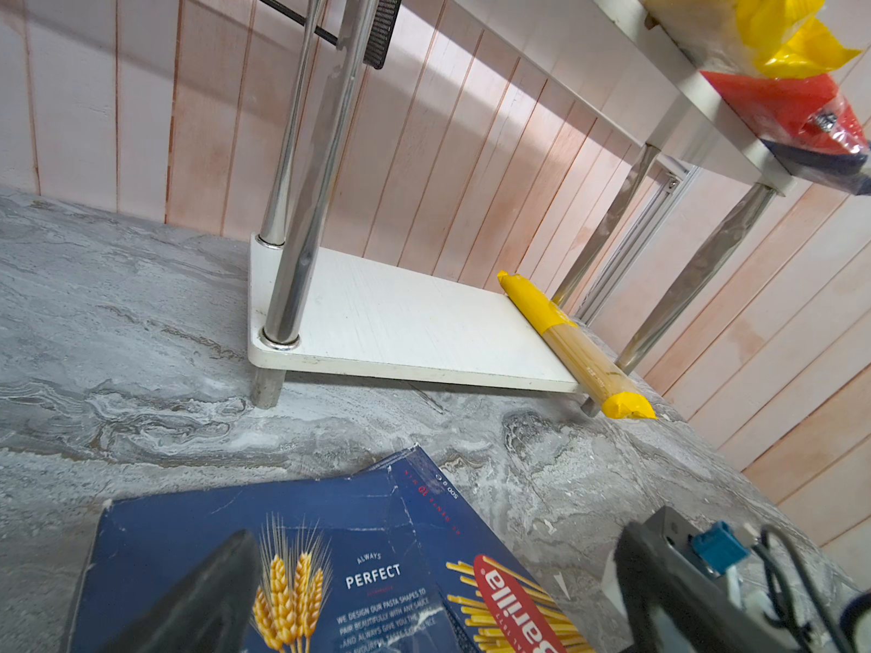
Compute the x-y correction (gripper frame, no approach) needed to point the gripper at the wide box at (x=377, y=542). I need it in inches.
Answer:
1.2 inches left; 3.3 inches down.
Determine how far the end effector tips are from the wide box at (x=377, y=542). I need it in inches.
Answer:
Approximately 4.2 inches.
